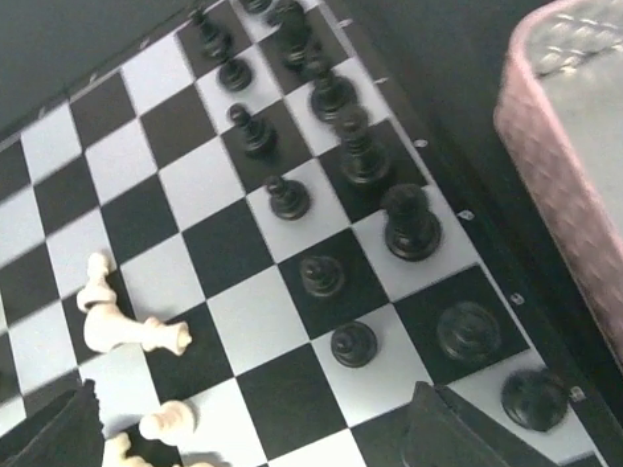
the board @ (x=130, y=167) horizontal offset from tool tip: left 5.5cm
the pinkish tray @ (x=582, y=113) position wrt fingertips: right 11.7cm / up 3.1cm / forward 11.4cm
forward reach from the jaw tips to the board: 15.2cm
